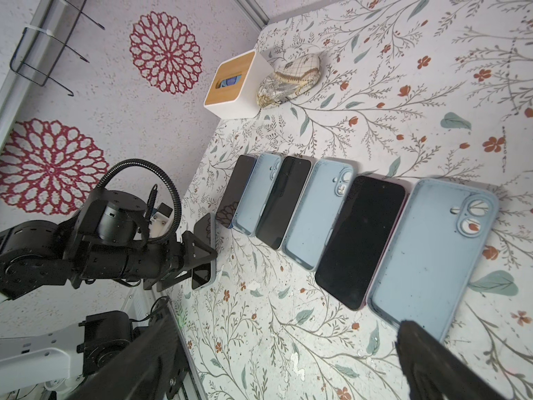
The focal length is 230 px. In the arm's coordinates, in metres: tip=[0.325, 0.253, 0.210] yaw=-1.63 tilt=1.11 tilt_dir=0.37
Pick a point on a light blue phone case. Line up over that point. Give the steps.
Light blue phone case: pixel (265, 170)
Where the gripper would land: (413, 330)
Offset right in the image: about -0.200 m
Offset up in the image: about 0.259 m
Image right, in the arm's axes = (cos(yaw), sin(yaw)) = (cos(-1.63), sin(-1.63)) = (-0.059, -0.998)
Image up, in the arm's axes = (-sin(yaw), cos(yaw)) = (0.998, -0.059)
Move = offset right * image right + offset up * image up = -0.200 * (-0.059, -0.998) + 0.259 * (0.998, -0.059) = (0.270, 0.184) m
Target = tip + move = (0.325, 0.253) + (0.270, 0.184) = (0.595, 0.437) m
Length of the move = sqrt(0.270^2 + 0.184^2) = 0.327 m
Lined up already (within 0.02 m)? 0.327 >= 0.02, so no
